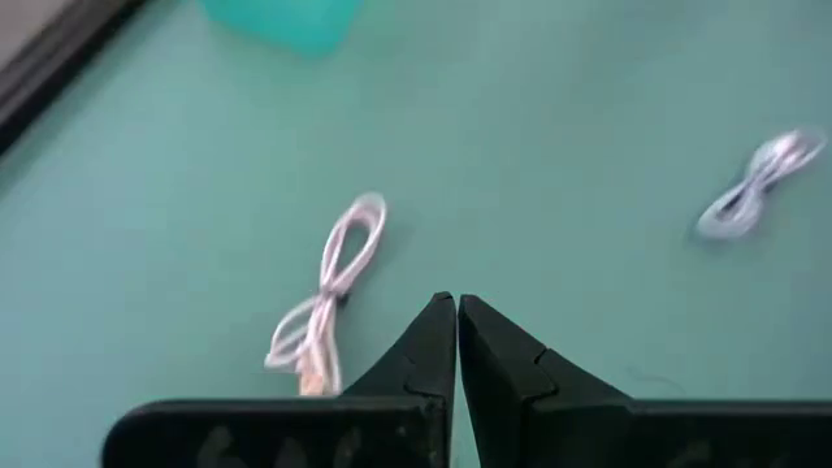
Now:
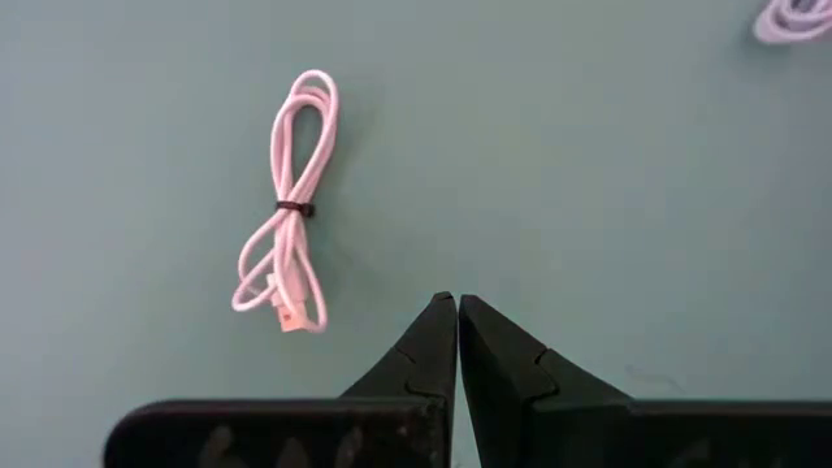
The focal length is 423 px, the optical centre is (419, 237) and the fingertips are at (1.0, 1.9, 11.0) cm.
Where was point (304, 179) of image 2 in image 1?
[346, 274]
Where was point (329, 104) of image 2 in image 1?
[378, 220]
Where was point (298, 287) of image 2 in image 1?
[322, 358]
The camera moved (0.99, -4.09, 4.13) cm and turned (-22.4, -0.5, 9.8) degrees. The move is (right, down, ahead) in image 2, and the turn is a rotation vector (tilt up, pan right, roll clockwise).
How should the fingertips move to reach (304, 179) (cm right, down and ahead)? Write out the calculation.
In image 1: (346, 274)
Lens distortion: small
Without the rotation = (346, 274) rotated by (22.4, 0.5, -9.8) degrees = (340, 118)
Parallax in y = 118 - 179 = -61 px
Pixels from centre = 118 - 237 = -119 px
Depth = (focal length * move down - pixels from centre * move ahead) / parallax = (423 * (-4.09) - (-119) * 4.13) / (-61) = (-1730.07 - (-491.47)) / (-61) = -1238.6 / (-61) = 20.3 cm
Right of the camera = (x - centre x) * depth / focal length = (304 - 419) * 20.3 / 423 = -5.5 cm
Down from the camera = (y - centre y) * depth / focal length = (179 - 237) * 20.3 / 423 = -2.8 cm
From the fingertips = (right, down, depth) - fingertips = (-5.5, -2.8, 20.3) - (1.0, 1.9, 11.0) = (-6.5, -4.7, 9.3) cm
Would the fingertips close on that exact spot? no
